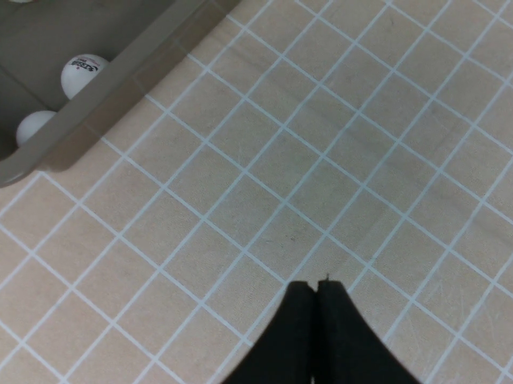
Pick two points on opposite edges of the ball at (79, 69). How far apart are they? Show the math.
Actual span ≈ 3.1 cm
Endpoints: (62, 87), (95, 55)
Apparent span = √((95 − 62)² + (87 − 55)²) = 46 px
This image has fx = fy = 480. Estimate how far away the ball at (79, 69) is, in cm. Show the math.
Distance from the camera = focal length × actual span / apparent span = 480 × 3.1 / 46 = 32.3 cm
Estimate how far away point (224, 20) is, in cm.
39.1
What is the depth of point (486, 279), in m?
0.350
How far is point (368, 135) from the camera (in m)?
0.373
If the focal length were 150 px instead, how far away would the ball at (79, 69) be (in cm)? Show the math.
Distance from the camera = focal length × actual span / apparent span = 150 × 3.1 / 46 = 10.1 cm
